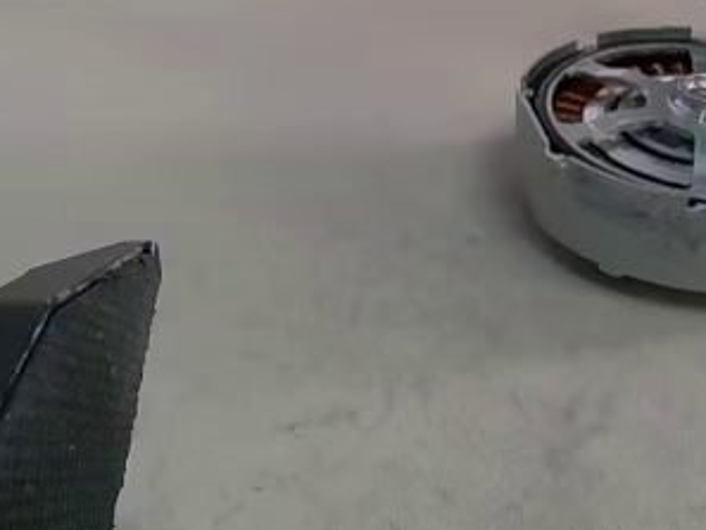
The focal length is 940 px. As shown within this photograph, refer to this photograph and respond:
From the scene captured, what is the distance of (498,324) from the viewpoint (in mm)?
195

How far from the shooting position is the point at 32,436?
7.1 centimetres

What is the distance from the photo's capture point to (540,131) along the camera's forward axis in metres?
0.209

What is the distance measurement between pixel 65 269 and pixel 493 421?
0.102 meters

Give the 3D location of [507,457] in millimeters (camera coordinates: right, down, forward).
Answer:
(27, 34, 166)

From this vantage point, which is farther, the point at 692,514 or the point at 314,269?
the point at 314,269

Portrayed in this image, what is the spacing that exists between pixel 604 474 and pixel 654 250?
5.4 centimetres

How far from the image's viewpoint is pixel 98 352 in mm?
86

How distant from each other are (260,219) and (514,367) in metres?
0.077

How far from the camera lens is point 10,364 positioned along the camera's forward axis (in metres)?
0.071

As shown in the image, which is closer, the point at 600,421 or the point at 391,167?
the point at 600,421

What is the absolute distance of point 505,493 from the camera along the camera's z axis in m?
0.160

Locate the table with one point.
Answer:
(207, 41)

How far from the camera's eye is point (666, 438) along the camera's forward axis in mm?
167

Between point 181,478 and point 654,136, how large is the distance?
12.7 centimetres

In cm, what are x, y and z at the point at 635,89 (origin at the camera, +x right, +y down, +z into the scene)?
(6.9, -4.3, 22.5)

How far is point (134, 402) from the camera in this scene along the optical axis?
0.321 feet
